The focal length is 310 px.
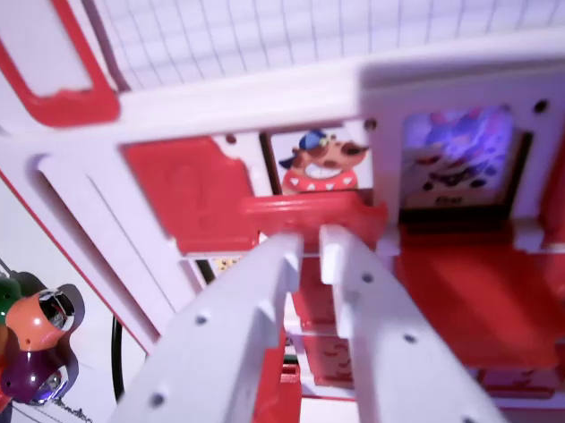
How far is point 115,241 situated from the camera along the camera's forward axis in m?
0.098

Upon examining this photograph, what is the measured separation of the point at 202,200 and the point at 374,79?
5.0 cm

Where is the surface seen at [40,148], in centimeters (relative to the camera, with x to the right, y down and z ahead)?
(-6.1, -1.6, 7.8)

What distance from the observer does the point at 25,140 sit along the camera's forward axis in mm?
77

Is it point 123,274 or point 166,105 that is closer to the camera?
point 166,105

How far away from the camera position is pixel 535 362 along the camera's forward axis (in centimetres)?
5.2

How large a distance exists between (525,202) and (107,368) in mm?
209

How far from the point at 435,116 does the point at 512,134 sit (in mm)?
17

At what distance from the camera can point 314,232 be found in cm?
7.6

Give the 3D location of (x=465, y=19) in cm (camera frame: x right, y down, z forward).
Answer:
(3.1, -3.3, 5.1)

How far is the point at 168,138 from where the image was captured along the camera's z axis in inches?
2.82

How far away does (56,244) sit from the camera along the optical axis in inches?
3.91

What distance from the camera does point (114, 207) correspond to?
87mm

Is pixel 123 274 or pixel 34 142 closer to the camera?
pixel 34 142

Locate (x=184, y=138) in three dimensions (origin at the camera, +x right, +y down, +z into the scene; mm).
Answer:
(-23, -17, 72)

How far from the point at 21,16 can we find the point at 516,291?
113 millimetres

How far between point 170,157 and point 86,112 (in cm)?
2.1

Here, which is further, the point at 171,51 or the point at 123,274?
the point at 123,274

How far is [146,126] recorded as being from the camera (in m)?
0.070

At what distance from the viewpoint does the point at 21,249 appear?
0.206 meters

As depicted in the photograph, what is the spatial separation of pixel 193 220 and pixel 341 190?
0.135 feet
